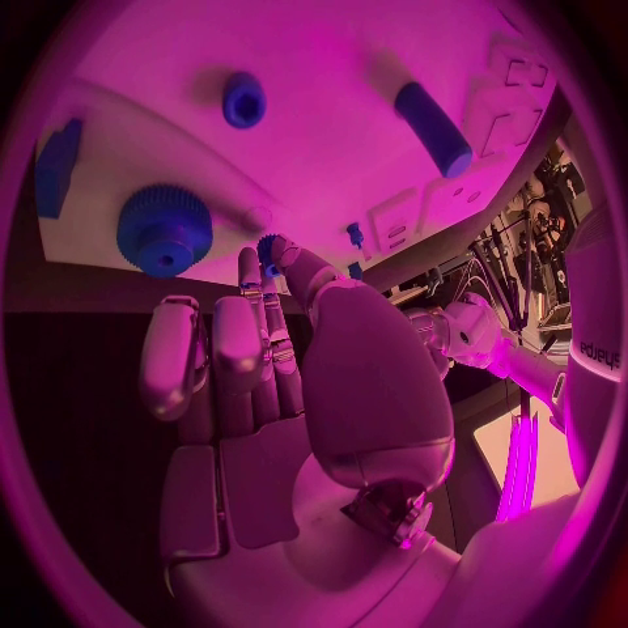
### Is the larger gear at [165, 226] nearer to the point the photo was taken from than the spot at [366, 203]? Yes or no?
Yes

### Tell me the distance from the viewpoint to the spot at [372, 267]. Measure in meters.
0.324 m

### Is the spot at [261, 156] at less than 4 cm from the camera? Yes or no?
No

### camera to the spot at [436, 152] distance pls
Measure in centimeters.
4.9 cm

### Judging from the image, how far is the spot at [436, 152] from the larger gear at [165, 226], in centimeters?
12.6 cm

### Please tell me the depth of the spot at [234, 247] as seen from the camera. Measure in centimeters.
13.5 cm

